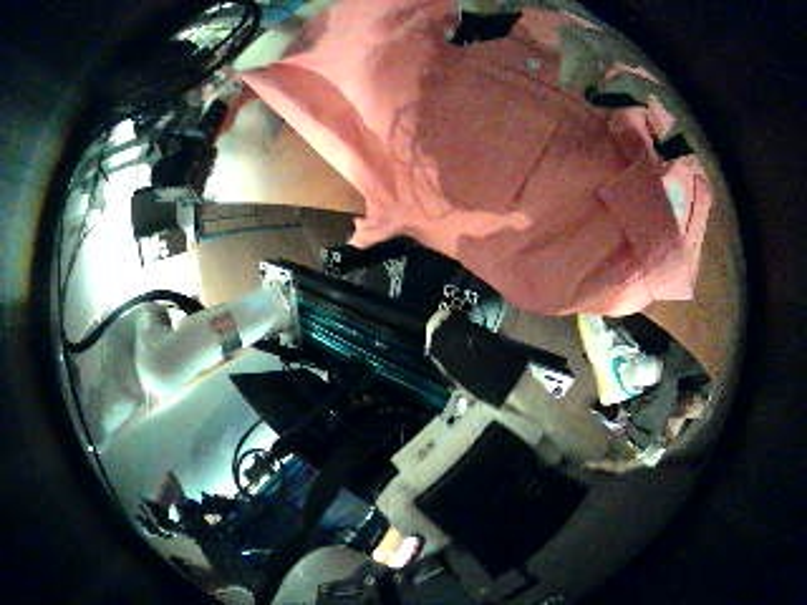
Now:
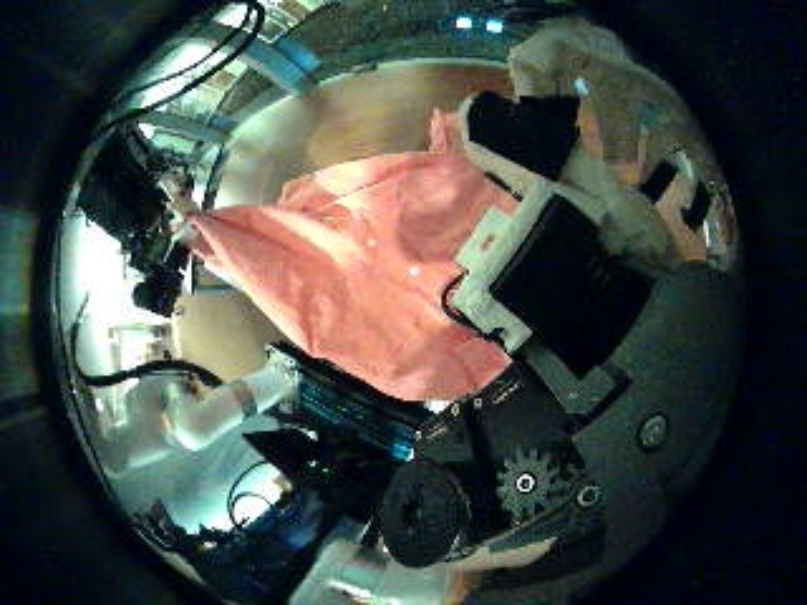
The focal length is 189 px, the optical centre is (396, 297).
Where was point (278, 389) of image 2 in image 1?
[270, 314]
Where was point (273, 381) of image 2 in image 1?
[265, 304]
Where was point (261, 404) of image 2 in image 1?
[246, 334]
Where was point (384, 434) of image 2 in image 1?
[414, 369]
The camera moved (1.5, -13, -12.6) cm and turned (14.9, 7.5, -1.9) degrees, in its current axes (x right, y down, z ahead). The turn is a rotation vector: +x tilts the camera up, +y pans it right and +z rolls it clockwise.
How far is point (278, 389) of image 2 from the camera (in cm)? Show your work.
Match in image 1: (270, 314)
Lens distortion: too large to triangulate
Depth ≈ 40.1 cm
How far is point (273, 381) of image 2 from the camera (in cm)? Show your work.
Match in image 1: (265, 304)
Lens distortion: too large to triangulate
Depth ≈ 40.0 cm
